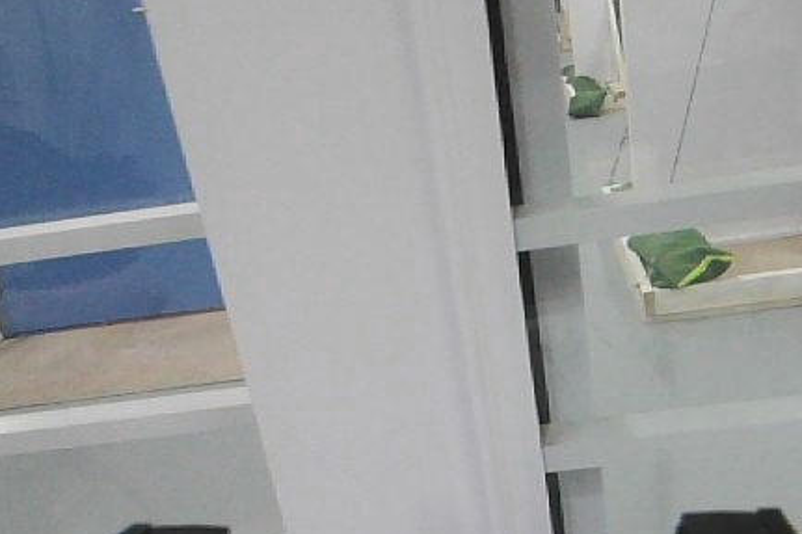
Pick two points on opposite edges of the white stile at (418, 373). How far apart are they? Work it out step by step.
Real size ≈ 7.9 cm
Edge pixels: (251, 395), (526, 359)
Size in the image = √((526 - 251)² + (395 - 359)²) = 277 px
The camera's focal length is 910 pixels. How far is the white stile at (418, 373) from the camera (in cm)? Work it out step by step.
Depth = focal length · real size / size in the image = 910 · 7.9 / 277 = 26.0 cm
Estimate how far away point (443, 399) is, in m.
0.256
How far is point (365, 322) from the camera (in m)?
0.250
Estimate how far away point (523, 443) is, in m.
0.271
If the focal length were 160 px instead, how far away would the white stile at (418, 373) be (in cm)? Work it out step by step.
Depth = focal length · real size / size in the image = 160 · 7.9 / 277 = 4.6 cm
